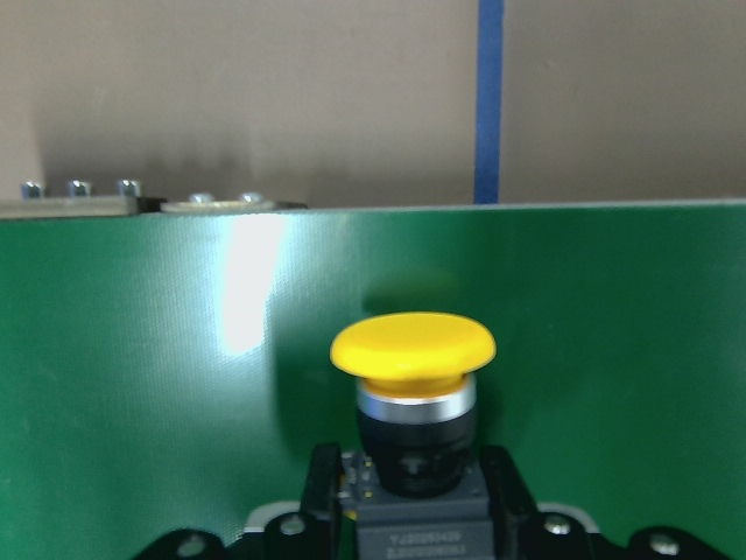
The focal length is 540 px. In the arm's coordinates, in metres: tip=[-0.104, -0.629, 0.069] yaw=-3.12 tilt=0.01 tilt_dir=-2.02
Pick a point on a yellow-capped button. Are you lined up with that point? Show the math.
Yellow-capped button: pixel (408, 355)
Spot straight below the gripper: (418, 476)
Gap right in the picture ≈ -0.004 m
Gap up in the picture ≈ 0.043 m
Picture right, in the arm's axes = (cos(yaw), sin(yaw)) = (cos(-3.12), sin(-3.12)) = (-1.000, -0.022)
Picture up, in the arm's axes = (-sin(yaw), cos(yaw)) = (0.022, -1.000)
Move = gap right × picture right + gap up × picture up = -0.004 × (-1.000, -0.022) + 0.043 × (0.022, -1.000) = (0.005, -0.043) m
New position = tip + move = (-0.104, -0.629) + (0.005, -0.043) = (-0.099, -0.672) m
Distance to move = √(0.005² + (-0.043)²) = 0.043 m
Lined up (within 0.02 m)? 0.043 ≥ 0.02, so no
